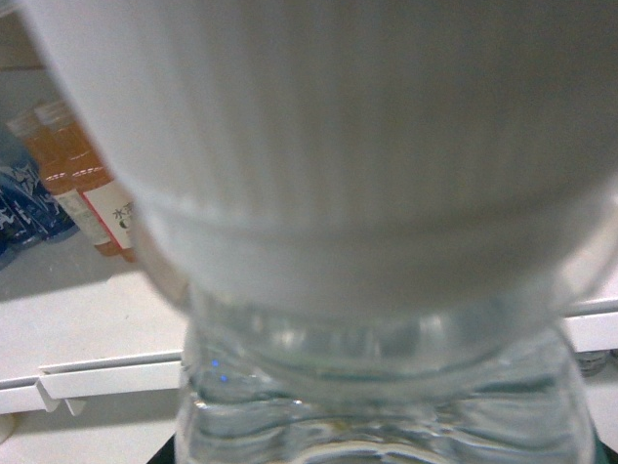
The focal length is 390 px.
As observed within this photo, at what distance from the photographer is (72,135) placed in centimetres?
42.0

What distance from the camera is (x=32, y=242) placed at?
662 mm

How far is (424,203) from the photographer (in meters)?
0.189

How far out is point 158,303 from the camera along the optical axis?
40.7cm

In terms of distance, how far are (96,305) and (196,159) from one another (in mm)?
317

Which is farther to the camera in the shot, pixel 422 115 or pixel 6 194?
pixel 6 194

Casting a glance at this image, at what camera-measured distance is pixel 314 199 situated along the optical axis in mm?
197

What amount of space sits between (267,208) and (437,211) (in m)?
0.088

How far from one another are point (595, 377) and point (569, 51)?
529mm

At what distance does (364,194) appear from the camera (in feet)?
0.627

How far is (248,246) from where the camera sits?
0.735 feet

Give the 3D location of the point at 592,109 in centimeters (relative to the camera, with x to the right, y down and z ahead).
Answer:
(12.6, -5.4, 17.0)

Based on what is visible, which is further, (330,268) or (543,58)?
(330,268)

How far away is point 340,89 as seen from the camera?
0.173 metres

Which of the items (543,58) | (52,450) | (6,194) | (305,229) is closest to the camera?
(543,58)

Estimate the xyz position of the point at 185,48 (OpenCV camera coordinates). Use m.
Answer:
(-0.057, -0.085, 0.181)

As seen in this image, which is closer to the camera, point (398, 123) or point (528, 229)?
point (398, 123)

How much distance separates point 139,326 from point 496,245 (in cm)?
33.2

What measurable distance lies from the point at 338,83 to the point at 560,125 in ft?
0.341

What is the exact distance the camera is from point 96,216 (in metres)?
0.456

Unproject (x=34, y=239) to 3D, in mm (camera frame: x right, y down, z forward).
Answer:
(-464, 14, 663)

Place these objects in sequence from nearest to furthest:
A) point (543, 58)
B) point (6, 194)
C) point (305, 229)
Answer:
point (543, 58), point (305, 229), point (6, 194)
